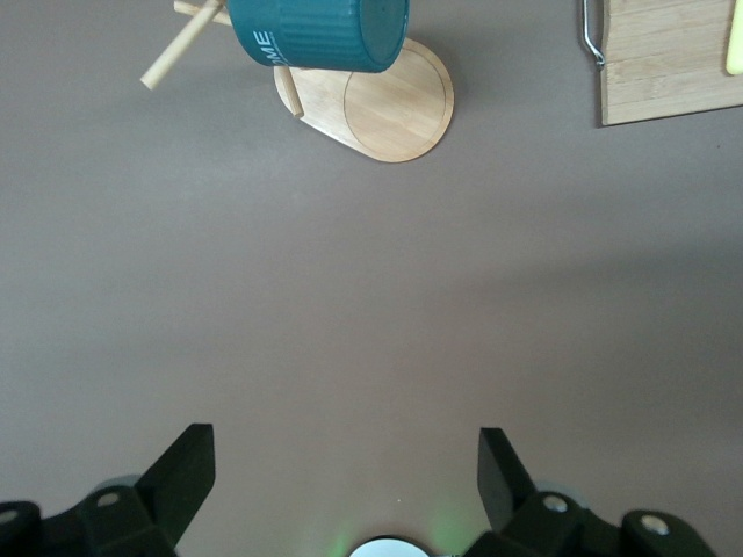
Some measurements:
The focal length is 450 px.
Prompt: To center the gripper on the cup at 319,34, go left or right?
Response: Left.

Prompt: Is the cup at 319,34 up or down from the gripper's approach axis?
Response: Up.

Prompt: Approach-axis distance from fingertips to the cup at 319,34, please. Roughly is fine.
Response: 5 in.

